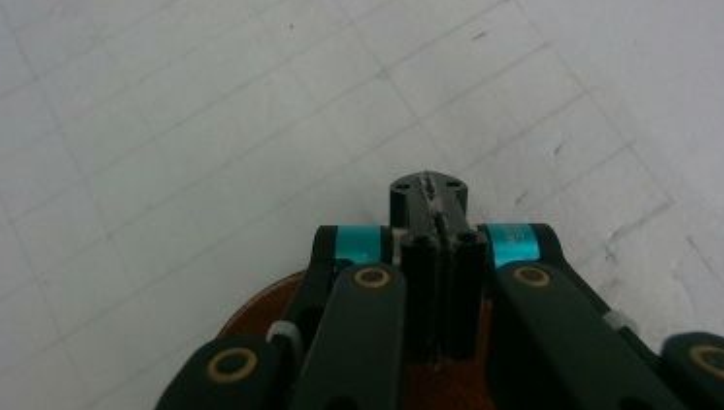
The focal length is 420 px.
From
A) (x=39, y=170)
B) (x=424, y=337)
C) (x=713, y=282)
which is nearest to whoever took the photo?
(x=424, y=337)

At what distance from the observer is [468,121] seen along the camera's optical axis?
12.3cm

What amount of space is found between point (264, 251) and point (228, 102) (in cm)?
4.8

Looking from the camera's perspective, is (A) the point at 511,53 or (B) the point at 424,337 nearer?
(B) the point at 424,337

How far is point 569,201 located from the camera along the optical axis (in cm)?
11.7

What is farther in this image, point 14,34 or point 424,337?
point 14,34

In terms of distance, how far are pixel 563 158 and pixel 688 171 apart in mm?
35

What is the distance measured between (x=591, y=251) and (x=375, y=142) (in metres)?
0.068

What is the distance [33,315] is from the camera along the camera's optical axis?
4.93 inches

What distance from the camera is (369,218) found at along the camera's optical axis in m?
0.121

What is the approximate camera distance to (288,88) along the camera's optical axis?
0.426 feet

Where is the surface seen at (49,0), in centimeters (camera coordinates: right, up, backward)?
(-10.4, 6.8, -14.2)

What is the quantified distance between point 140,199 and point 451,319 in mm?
99

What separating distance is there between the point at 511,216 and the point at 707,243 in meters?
0.054

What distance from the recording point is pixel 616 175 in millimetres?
117

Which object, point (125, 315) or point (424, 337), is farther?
point (125, 315)

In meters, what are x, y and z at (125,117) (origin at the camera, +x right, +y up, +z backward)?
(-0.073, 0.027, -0.133)

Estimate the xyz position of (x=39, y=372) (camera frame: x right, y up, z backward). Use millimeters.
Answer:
(-90, -46, -122)

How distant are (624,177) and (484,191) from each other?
0.132 ft

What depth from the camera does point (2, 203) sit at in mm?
132

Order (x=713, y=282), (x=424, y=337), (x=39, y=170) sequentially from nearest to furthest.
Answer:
(x=424, y=337), (x=713, y=282), (x=39, y=170)

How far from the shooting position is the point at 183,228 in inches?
4.94

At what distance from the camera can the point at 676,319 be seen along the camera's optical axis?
0.361ft
